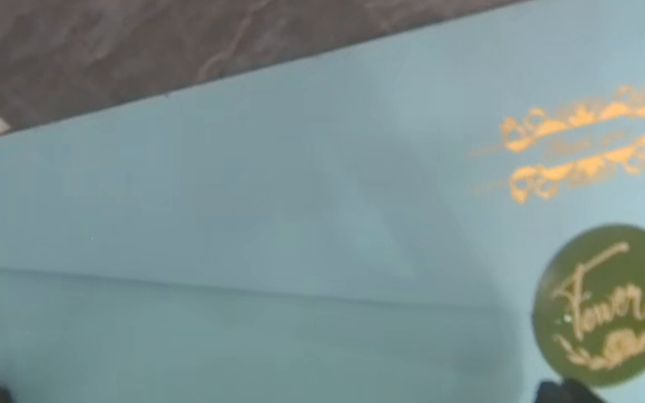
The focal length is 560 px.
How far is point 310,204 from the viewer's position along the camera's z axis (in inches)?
3.87

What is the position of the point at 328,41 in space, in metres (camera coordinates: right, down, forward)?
(0.001, -0.025, 0.090)

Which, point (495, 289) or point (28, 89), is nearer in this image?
point (28, 89)

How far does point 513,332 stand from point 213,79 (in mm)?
71

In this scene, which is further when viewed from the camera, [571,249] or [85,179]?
[571,249]

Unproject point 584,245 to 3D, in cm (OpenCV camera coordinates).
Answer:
(4.7, 0.6, 11.1)

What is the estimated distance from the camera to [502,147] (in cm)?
10.2

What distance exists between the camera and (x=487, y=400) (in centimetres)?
11.7

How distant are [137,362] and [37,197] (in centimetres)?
3.2

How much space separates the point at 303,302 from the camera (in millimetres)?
104

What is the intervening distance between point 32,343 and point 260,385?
40 mm

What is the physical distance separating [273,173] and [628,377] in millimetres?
79

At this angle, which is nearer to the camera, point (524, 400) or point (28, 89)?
point (28, 89)

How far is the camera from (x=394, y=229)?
103 millimetres

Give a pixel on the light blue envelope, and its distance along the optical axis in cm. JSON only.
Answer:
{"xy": [256, 231], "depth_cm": 9.8}

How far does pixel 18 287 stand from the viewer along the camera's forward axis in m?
0.093

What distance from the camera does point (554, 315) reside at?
0.376ft

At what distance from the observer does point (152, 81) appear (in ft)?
0.285
